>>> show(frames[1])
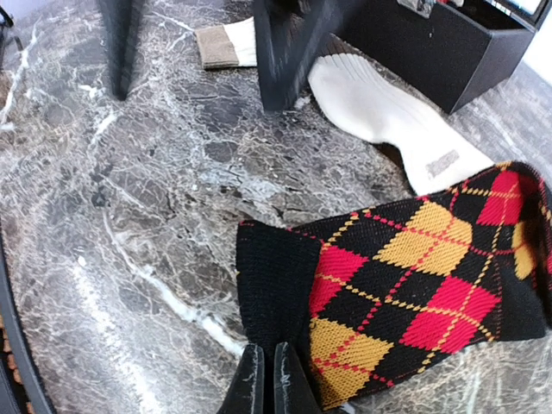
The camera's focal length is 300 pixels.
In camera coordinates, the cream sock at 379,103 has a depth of 0.169 m.
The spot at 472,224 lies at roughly 0.121 m from the camera.
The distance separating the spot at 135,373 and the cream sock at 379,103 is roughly 0.191 m.
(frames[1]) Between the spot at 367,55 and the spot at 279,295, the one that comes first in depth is the spot at 279,295.
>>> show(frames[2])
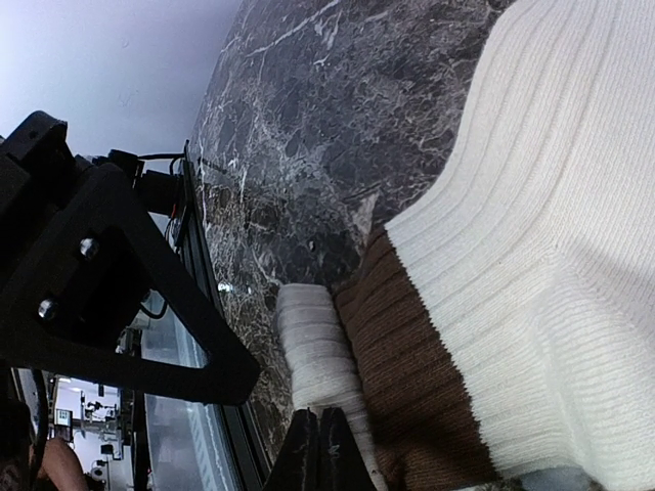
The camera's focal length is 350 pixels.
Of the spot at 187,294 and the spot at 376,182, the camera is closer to the spot at 187,294.
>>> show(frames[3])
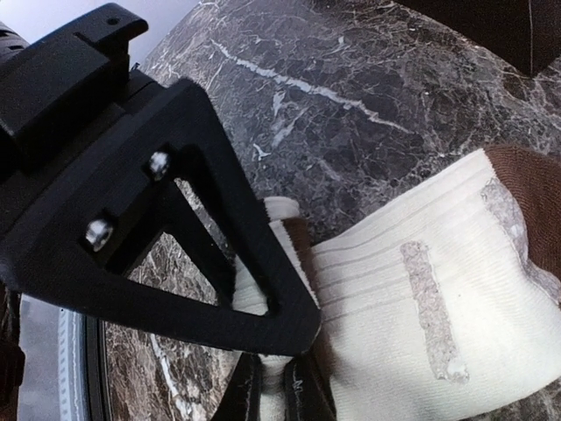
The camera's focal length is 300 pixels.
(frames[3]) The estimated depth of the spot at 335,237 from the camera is 0.115 m.
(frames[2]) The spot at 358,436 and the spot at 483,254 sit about 0.058 m from each other.
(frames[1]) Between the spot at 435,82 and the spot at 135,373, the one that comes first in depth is the spot at 135,373.
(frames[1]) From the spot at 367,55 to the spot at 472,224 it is 0.181 m.
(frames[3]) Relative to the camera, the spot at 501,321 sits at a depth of 0.065 m.
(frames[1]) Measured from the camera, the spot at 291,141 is 0.160 m away.
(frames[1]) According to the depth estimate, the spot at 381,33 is 0.205 m from the camera.
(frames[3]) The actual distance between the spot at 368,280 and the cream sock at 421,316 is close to 0.023 m.
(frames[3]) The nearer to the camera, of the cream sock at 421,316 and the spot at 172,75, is the cream sock at 421,316.
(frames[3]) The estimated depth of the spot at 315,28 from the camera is 0.183 m.
